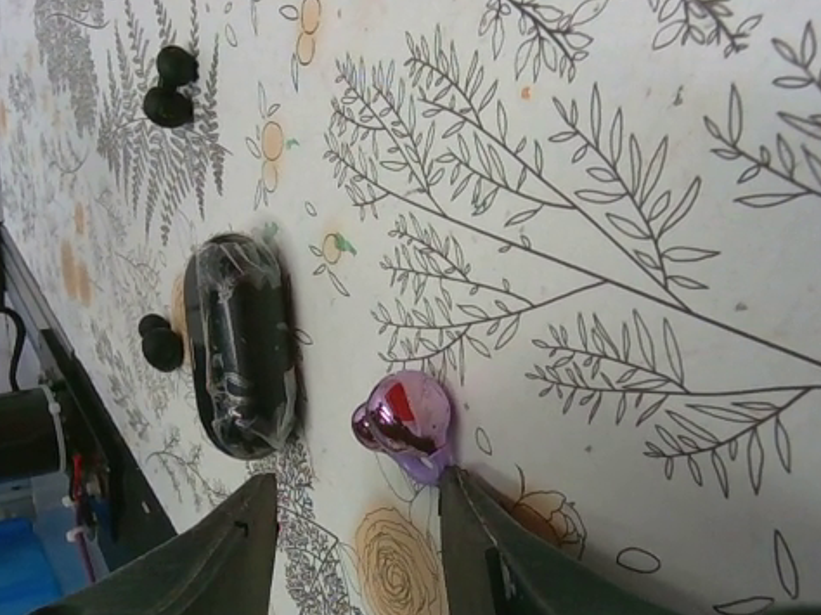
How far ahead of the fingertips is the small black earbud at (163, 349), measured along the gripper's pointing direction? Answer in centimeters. 11.4
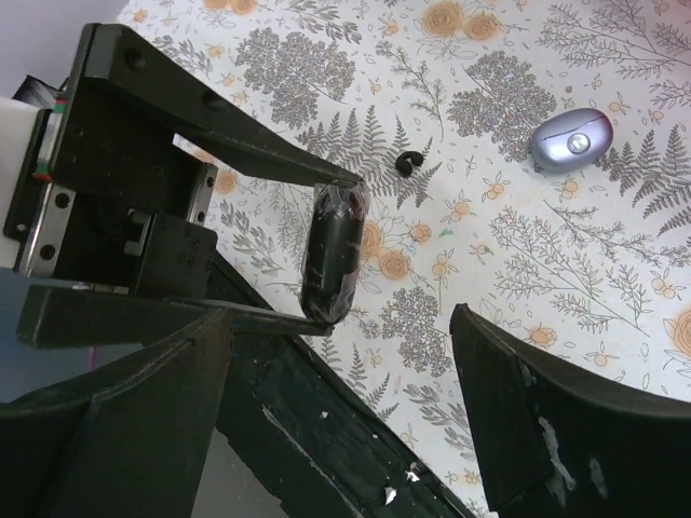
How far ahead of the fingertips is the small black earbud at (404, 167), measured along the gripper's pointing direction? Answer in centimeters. 25.2
